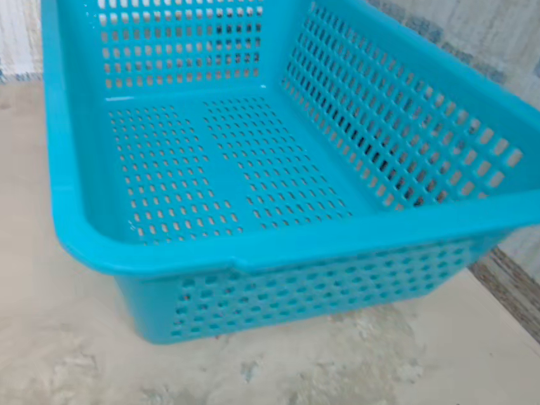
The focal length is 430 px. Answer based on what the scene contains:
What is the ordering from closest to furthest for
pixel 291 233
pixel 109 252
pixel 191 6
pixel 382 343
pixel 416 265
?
pixel 109 252
pixel 291 233
pixel 416 265
pixel 382 343
pixel 191 6

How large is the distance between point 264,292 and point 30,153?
259mm

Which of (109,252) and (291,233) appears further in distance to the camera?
(291,233)

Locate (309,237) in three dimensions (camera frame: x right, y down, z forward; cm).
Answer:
(1.3, 1.3, 16.8)

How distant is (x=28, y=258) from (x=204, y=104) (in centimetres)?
24.6

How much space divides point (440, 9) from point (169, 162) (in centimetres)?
25.1

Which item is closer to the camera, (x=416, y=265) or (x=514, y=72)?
(x=416, y=265)

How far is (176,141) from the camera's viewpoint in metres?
0.39

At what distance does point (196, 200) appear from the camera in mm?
331

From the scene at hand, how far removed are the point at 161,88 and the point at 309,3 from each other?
15.9 cm

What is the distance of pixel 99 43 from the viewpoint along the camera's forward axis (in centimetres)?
39.6

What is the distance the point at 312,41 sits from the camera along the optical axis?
17.28 inches

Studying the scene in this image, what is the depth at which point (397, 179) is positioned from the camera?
344 millimetres

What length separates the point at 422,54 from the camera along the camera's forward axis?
1.087 feet

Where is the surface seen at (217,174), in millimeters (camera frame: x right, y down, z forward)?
(-46, -22, 361)

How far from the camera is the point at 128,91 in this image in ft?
1.40

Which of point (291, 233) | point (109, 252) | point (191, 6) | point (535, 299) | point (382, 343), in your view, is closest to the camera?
point (109, 252)

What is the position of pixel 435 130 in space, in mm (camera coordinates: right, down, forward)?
(104, -43, 325)

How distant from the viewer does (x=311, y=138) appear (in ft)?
1.40

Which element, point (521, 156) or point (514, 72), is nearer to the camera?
point (521, 156)

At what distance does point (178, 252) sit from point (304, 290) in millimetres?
94

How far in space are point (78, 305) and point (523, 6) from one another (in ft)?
1.15

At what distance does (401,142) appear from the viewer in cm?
34.3
